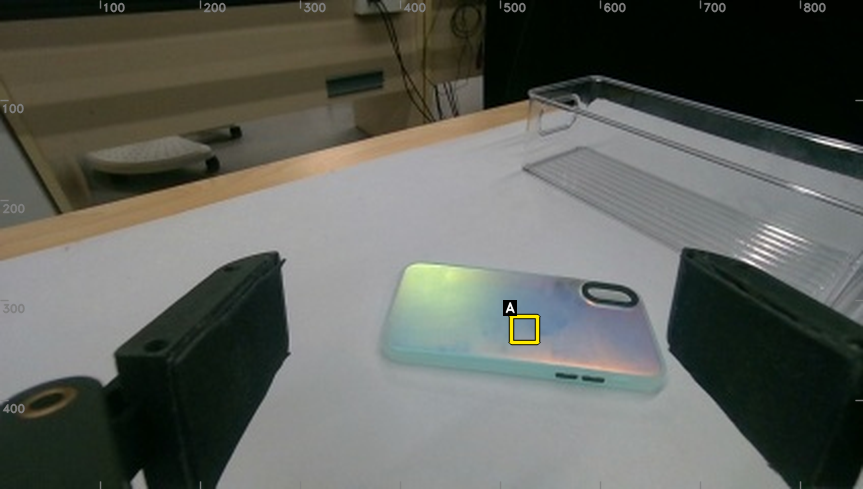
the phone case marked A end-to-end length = 14.7 cm.
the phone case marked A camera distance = 24.1 cm.
